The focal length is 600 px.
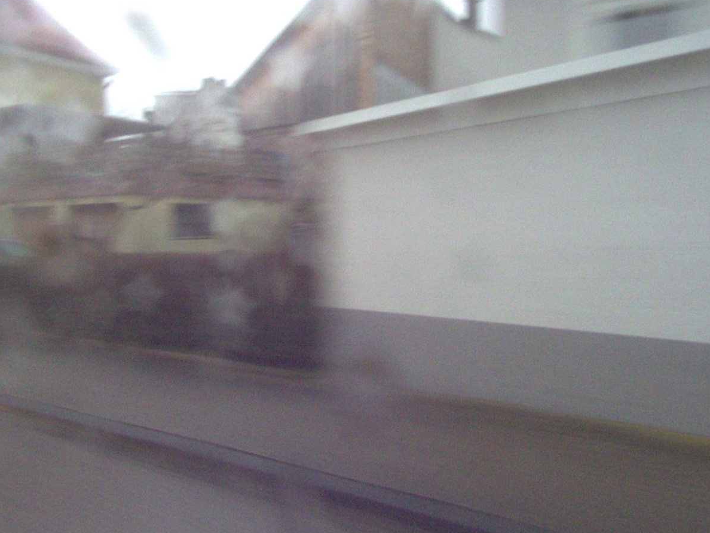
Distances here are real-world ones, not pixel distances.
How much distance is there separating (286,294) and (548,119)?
2.62 m

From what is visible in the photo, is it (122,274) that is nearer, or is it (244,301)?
(244,301)

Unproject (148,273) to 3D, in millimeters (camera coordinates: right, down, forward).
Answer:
(-2333, 79, 6497)

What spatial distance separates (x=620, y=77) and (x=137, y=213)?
10.0 meters

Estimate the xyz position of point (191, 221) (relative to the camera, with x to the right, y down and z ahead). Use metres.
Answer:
(-3.79, -1.01, 13.44)

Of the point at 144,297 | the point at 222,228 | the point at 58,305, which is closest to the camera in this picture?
the point at 144,297

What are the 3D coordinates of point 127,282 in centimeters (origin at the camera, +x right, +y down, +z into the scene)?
(-260, 18, 655)

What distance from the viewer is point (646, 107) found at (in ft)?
13.3

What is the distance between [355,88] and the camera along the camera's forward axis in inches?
194

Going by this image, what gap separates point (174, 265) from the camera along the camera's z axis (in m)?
6.31

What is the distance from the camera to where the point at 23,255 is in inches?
299

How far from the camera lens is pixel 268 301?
5.87 meters

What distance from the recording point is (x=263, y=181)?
50.5 feet

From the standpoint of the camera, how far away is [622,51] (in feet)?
13.3

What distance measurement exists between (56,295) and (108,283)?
1182 mm

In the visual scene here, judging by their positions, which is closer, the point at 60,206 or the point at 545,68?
the point at 545,68

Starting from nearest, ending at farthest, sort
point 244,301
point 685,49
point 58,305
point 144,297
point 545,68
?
point 685,49 → point 545,68 → point 244,301 → point 144,297 → point 58,305

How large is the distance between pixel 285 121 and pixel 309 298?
17838 mm

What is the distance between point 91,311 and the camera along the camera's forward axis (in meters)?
6.97

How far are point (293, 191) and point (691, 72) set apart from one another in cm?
1069

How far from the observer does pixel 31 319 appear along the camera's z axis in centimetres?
771

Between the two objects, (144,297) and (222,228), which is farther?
(222,228)

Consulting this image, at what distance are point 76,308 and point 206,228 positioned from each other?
666 centimetres
